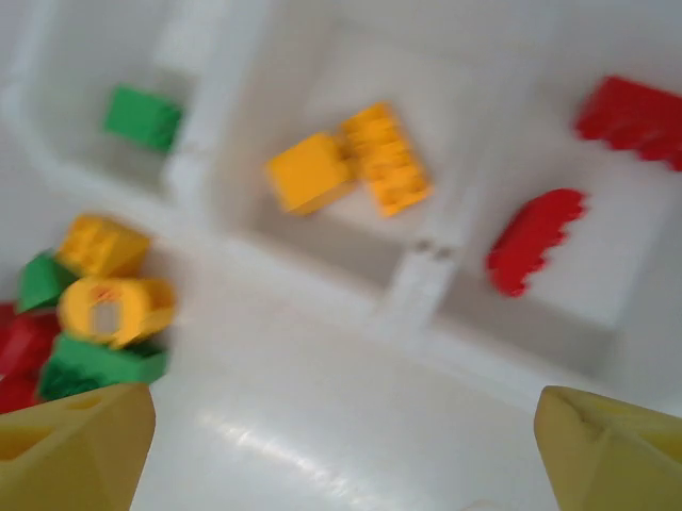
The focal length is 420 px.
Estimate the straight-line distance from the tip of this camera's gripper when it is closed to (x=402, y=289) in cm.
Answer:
9.7

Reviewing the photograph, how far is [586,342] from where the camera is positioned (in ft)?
0.754

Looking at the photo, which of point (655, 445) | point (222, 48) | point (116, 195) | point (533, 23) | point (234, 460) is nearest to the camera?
point (655, 445)

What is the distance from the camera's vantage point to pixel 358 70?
0.258m

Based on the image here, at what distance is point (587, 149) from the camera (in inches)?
9.06

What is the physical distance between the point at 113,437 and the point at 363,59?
9.57 inches

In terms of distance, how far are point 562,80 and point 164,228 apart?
0.243 metres

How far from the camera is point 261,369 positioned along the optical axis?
10.79 inches

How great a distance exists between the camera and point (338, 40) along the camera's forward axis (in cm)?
26.0

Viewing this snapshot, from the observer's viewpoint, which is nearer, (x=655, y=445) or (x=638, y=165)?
(x=655, y=445)

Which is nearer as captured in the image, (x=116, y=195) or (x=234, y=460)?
(x=116, y=195)

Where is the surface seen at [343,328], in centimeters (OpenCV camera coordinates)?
(0.3, 4.6, 26.3)

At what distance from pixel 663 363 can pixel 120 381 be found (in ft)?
1.002

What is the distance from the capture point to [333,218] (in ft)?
0.860

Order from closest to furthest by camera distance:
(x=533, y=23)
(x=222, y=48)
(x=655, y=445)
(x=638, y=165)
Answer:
(x=655, y=445) < (x=533, y=23) < (x=222, y=48) < (x=638, y=165)

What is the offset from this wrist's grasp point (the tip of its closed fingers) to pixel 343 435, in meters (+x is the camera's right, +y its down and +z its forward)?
(0.002, 0.080, 0.168)

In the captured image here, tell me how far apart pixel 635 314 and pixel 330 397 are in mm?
180

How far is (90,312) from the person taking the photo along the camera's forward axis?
266 millimetres

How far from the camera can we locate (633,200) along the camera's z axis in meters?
0.225

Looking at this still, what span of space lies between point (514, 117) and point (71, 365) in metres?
0.297

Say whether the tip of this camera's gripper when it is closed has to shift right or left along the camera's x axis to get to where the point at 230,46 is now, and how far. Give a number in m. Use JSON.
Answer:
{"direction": "left", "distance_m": 0.052}

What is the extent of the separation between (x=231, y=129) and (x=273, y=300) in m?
0.115

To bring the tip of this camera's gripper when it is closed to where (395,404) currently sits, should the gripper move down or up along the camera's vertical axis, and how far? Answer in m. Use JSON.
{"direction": "down", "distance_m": 0.057}

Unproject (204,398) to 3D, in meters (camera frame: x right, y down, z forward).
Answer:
(-0.091, 0.097, 0.283)

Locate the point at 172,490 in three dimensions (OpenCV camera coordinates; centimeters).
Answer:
(-11.6, 16.3, 28.8)

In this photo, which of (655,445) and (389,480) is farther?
(389,480)

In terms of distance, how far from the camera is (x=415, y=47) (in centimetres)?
24.9
